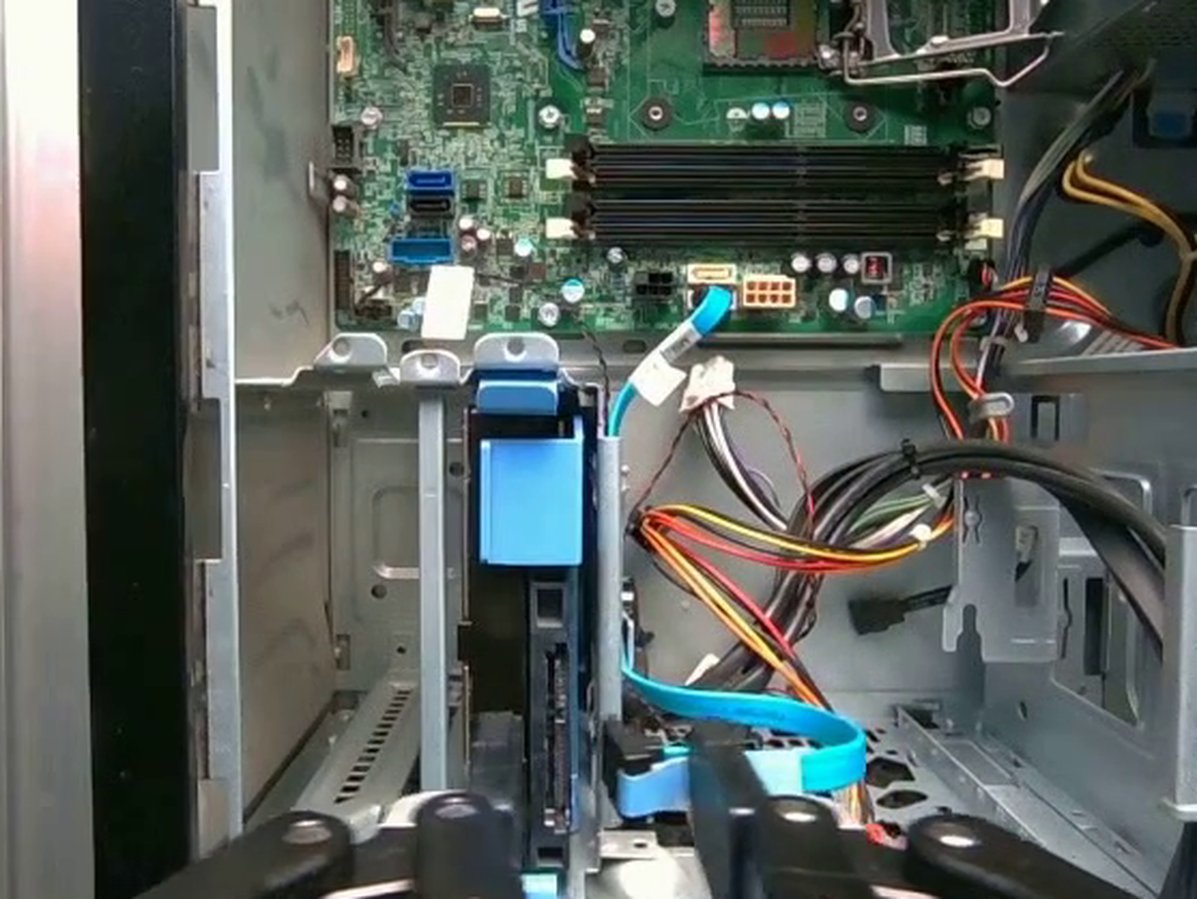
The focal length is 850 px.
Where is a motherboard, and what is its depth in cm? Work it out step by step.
Position in the image: (596, 104)
Opposite edges: (334, 116), (996, 116)
Span in the image = 996 − 334 = 662 px
Real span ≈ 24.2 cm
Distance from the camera = focal length × real span ÷ span in the image = 850 × 24.2 ÷ 662 = 31.1 cm
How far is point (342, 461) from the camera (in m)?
0.331
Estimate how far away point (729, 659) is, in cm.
25.9
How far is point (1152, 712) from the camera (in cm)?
22.9
